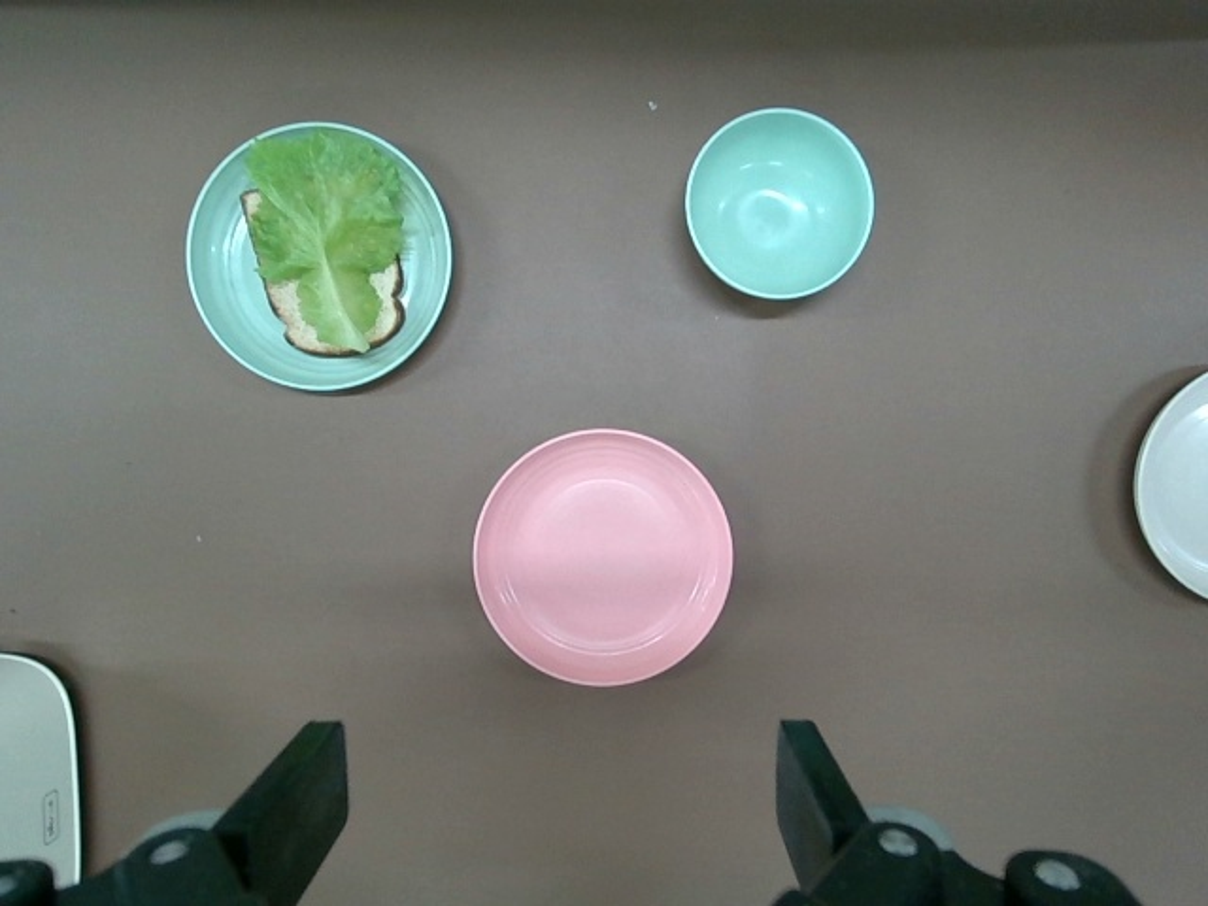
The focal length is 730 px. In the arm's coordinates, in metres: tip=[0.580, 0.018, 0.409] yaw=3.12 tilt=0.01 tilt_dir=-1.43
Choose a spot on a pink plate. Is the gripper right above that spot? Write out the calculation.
Pink plate: pixel (601, 538)
Going straight down, the gripper lands at: (598, 501)
Error right in the image ≈ 0.002 m
Error up in the image ≈ -0.029 m
Image right, in the arm's axes = (cos(yaw), sin(yaw)) = (cos(3.12), sin(3.12)) = (-1.000, 0.022)
Image up, in the arm's axes = (-sin(yaw), cos(yaw)) = (-0.022, -1.000)
Move = error right × image right + error up × image up = 0.002 × (-1.000, 0.022) + (-0.029) × (-0.022, -1.000) = (-0.001, 0.029) m
Target = tip + move = (0.580, 0.018) + (-0.001, 0.029) = (0.579, 0.047) m
Length of the move = √((-0.001)² + 0.029²) = 0.029 m
Lined up (within 0.02 m)? 0.029 ≥ 0.02, so no
